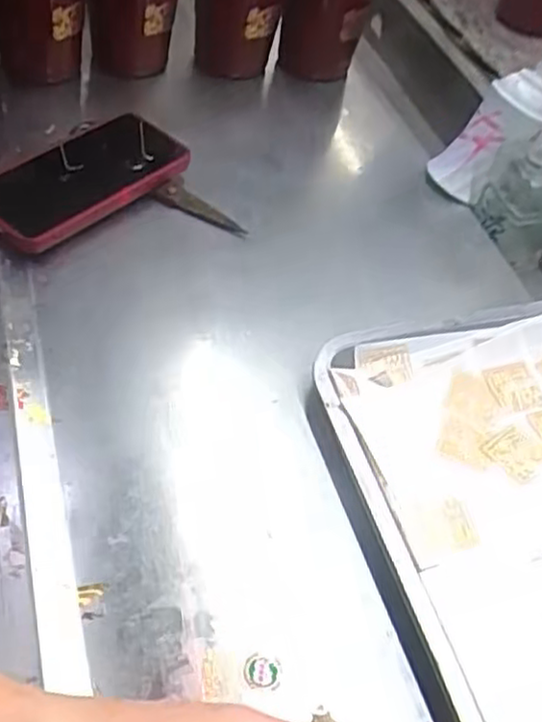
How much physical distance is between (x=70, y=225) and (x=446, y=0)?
1.980ft

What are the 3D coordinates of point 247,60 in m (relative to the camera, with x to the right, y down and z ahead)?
(-0.027, -0.308, 0.745)

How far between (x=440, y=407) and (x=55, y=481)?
24.4 cm

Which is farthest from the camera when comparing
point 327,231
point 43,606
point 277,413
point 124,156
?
point 124,156

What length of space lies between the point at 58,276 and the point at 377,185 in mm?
333

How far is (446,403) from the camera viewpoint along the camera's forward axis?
0.462m

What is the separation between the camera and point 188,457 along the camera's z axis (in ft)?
1.347

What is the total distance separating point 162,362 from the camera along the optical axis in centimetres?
45.8

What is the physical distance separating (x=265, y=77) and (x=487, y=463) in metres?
0.506

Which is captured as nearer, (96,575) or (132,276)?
(96,575)

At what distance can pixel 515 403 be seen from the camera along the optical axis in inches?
18.68

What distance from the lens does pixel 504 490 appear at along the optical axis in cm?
43.4

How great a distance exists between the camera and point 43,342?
0.447 metres

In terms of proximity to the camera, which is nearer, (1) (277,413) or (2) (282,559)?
(2) (282,559)

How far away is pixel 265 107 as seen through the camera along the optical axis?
73.1 centimetres

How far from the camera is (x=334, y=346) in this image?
464 millimetres

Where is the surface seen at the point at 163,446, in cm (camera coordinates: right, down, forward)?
(-6.5, 5.2, 41.3)

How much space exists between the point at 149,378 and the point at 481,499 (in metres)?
0.216

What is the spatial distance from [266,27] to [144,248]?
318 mm

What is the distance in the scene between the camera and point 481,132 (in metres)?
0.620

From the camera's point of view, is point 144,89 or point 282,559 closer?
point 282,559

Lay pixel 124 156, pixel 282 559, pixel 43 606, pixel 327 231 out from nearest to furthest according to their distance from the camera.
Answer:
pixel 43 606 → pixel 282 559 → pixel 327 231 → pixel 124 156

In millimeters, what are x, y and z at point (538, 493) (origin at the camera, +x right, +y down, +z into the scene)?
(160, 80, 436)
